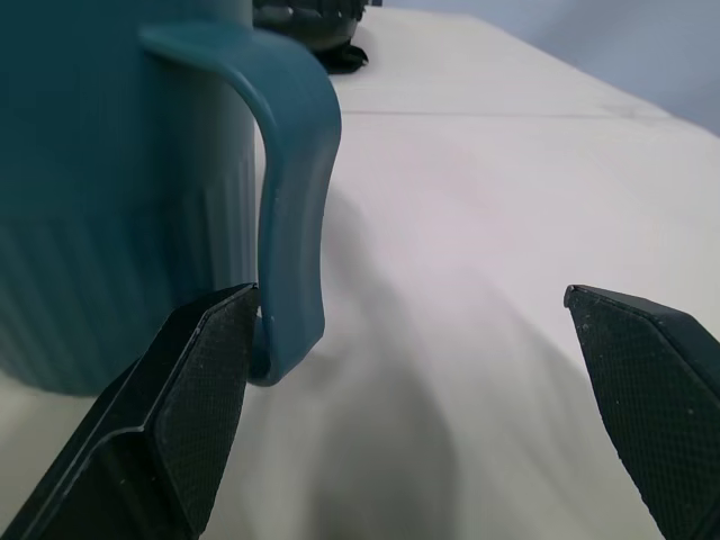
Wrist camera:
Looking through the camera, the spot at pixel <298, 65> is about 74 mm away.
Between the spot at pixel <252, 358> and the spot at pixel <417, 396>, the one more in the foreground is the spot at pixel <252, 358>.
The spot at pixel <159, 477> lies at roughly 59 mm from the camera.
